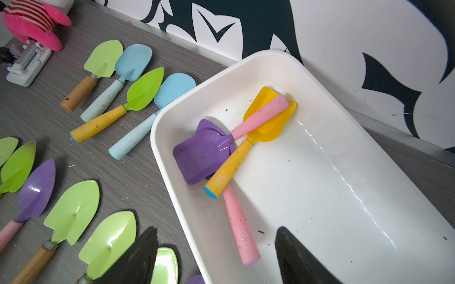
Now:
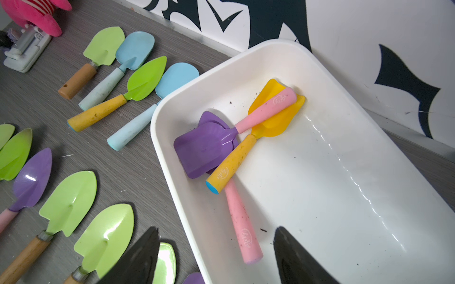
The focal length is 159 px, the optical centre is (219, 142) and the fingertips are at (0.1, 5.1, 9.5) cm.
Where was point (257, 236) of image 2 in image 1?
[255, 238]
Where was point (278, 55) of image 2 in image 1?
[270, 64]
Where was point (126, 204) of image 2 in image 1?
[128, 211]
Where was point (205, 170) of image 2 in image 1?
[203, 176]
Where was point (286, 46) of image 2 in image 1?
[277, 56]
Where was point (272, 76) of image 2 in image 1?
[265, 84]
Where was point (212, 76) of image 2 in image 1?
[208, 85]
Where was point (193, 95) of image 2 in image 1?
[190, 105]
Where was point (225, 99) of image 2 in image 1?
[221, 106]
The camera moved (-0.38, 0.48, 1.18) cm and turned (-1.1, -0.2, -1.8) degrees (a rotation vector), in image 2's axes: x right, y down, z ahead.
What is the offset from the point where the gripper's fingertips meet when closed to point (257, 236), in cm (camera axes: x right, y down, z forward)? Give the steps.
In image 1: (255, 238)
Lens distortion: small
Without the rotation = (255, 238) rotated by (1.1, 0.2, 1.8) degrees = (252, 235)
Shift in x = 252 - 257 = -5 px, too small to triangulate
Depth by eye ~ 22.8 cm
Right of the camera ~ 5.5 cm
Down from the camera ~ 12.5 cm
Offset = (right, down, depth) - fingertips = (5.5, 12.5, 22.8) - (0.1, 5.1, 9.5) = (5.4, 7.4, 13.3) cm
Is that point where the fingertips would close? no
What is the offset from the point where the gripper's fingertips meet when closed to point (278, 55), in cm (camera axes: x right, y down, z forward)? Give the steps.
In image 1: (270, 64)
Lens distortion: small
Without the rotation = (270, 64) rotated by (1.1, 0.2, 1.8) degrees = (274, 62)
Shift in y = 62 - 55 = 7 px, too small to triangulate
Depth by eye ~ 24.3 cm
Right of the camera ~ 9.0 cm
Down from the camera ~ -12.6 cm
Offset = (right, down, depth) - fingertips = (9.0, -12.6, 24.3) - (0.1, 5.1, 9.5) = (8.9, -17.7, 14.8) cm
Is that point where the fingertips would close? no
